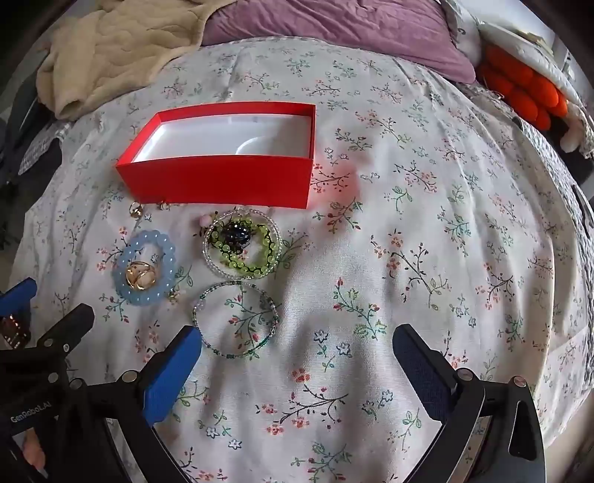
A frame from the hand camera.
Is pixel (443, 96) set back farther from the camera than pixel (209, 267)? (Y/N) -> Y.
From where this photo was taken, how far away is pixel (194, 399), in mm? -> 125 millimeters.
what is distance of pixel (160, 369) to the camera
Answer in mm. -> 67 millimeters.
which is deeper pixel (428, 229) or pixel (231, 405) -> Pixel (428, 229).
